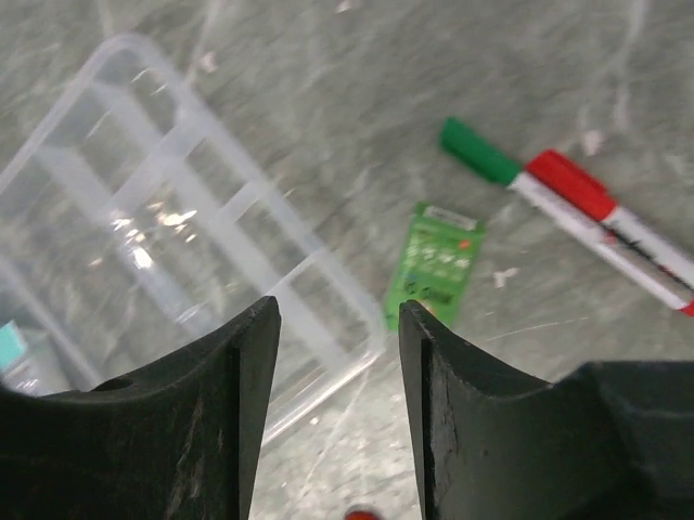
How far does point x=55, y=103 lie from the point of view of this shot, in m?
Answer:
0.246 meters
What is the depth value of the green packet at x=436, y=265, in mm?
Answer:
197 millimeters
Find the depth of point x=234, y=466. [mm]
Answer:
96 millimeters
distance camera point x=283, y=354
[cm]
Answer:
24.0 centimeters
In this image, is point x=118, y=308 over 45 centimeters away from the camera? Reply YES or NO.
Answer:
NO
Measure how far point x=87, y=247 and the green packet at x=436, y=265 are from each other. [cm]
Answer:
20.9 centimeters
